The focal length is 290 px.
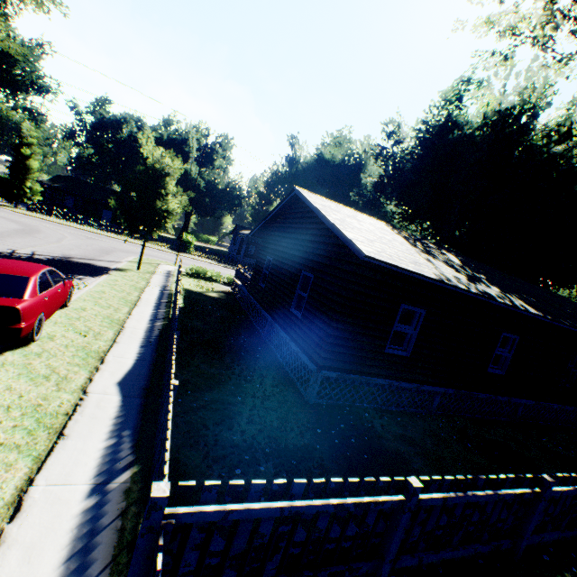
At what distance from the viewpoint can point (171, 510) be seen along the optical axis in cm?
269

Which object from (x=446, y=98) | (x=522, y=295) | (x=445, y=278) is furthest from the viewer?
(x=446, y=98)

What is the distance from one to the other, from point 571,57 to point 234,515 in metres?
21.4

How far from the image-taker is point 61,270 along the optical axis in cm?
1400

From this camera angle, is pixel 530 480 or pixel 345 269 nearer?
pixel 530 480

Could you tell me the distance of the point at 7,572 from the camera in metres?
2.91

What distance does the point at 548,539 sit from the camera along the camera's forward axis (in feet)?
17.9

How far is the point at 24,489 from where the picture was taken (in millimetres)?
3713

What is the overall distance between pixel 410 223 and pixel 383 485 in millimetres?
29706

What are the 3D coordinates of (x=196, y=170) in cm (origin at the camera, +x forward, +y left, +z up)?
(4938, 1582, 2014)

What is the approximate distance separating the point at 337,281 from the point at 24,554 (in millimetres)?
7497

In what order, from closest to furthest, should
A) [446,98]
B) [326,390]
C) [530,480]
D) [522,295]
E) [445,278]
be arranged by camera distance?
1. [530,480]
2. [445,278]
3. [326,390]
4. [522,295]
5. [446,98]

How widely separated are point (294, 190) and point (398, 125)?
30277 millimetres

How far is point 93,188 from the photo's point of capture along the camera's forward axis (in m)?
45.8

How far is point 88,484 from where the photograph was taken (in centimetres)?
404

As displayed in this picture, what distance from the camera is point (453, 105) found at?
1072 inches

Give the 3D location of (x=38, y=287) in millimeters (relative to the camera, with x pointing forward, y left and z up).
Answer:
(7125, 6179, 33)

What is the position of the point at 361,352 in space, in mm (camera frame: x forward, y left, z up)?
(8688, -2185, -1941)

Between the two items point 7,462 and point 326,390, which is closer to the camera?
point 7,462

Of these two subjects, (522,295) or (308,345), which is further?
(522,295)

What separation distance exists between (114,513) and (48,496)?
88 cm

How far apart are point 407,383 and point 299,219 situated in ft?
24.8

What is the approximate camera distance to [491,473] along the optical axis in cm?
769
